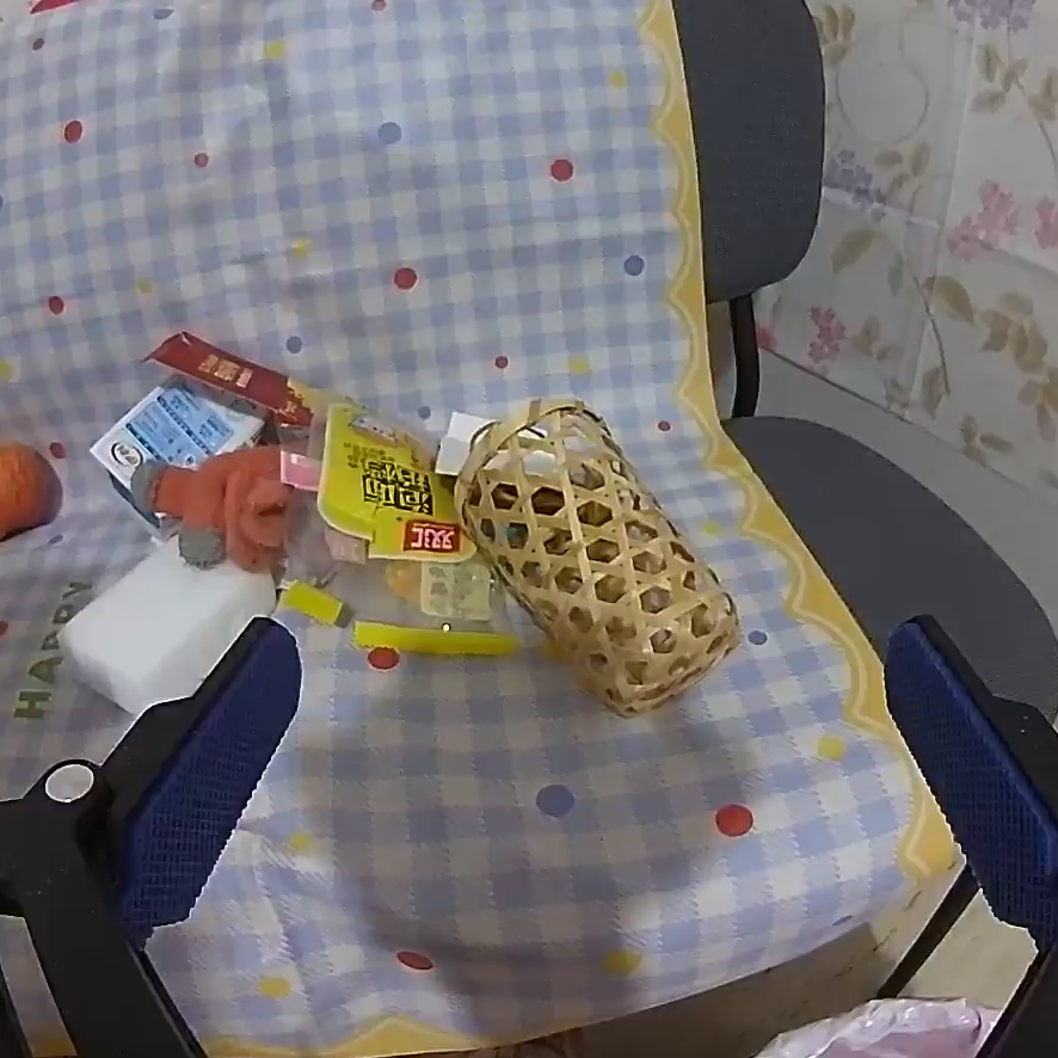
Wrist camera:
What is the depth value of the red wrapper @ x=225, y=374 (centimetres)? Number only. 41.5
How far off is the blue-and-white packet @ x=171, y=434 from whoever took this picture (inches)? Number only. 15.7
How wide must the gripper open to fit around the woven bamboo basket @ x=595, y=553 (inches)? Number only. 3.0
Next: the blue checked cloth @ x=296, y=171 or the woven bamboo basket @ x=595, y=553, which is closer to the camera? woven bamboo basket
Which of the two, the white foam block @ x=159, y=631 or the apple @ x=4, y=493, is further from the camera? apple
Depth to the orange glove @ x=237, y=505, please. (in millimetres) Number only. 347
